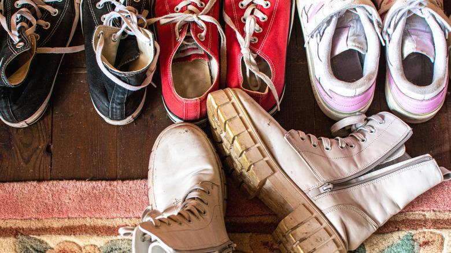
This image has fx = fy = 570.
The camera sees the shoe insole located at 191,78 at a depth of 80.9 centimetres.
Measured from the camera, the boot zipper located at 368,179 is 75.8 centimetres away.
The depth at the spot at 8,4 is 80.1 centimetres.
Measured from the camera, the beige combat boot located at 183,196 is 74.9 centimetres away.
The 3D distance between the boot zipper located at 368,179 and the shoe insole located at 191,78 comes to 27.8 centimetres.
